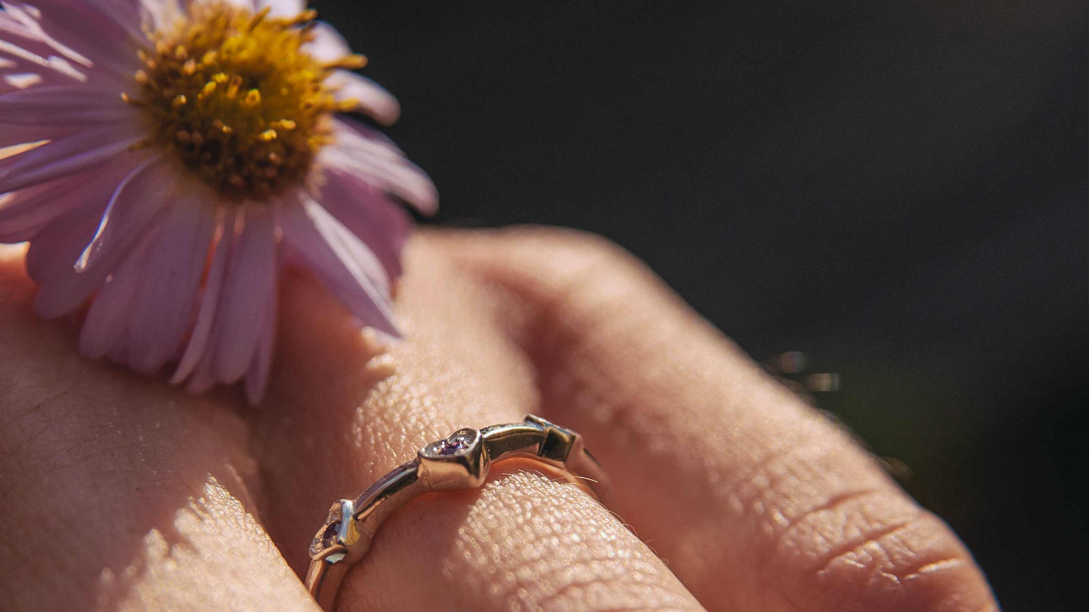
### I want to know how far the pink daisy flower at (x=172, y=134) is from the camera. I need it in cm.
9.1 centimetres.

